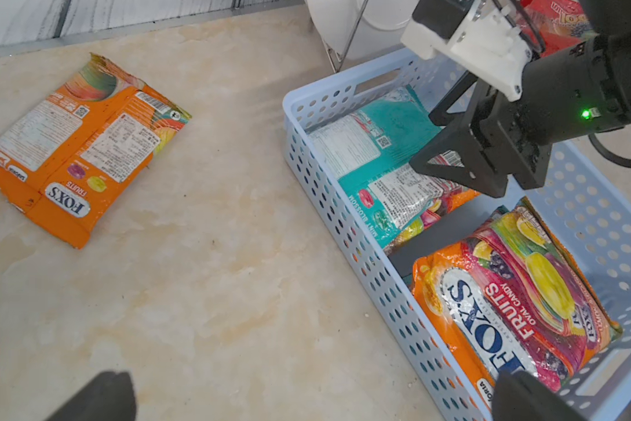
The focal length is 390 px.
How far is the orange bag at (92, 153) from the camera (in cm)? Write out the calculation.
Actual size ~ 12.4 cm
Endpoints: (35, 106), (128, 184)
Size in pixels = sqrt((128 - 35)**2 + (184 - 106)**2) = 121 px
Depth = focal length * actual size / size in pixels = 390 * 12.4 / 121 = 40.0 cm
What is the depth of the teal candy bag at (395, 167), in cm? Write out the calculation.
Actual size ~ 11.6 cm
Endpoints: (358, 109), (423, 210)
Size in pixels = sqrt((423 - 358)**2 + (210 - 109)**2) = 120 px
Depth = focal length * actual size / size in pixels = 390 * 11.6 / 120 = 37.7 cm
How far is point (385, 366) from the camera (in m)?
0.339
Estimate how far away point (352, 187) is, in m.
0.366
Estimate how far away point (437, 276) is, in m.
0.317
